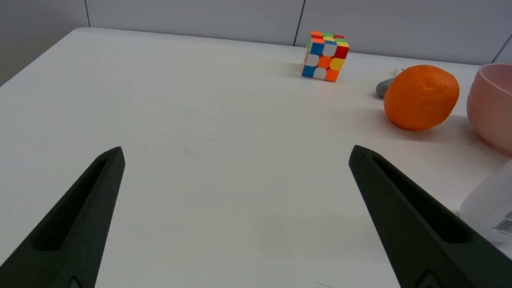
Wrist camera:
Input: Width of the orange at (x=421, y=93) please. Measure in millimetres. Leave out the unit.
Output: 72
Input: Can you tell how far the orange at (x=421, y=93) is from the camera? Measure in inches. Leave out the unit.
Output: 13.3
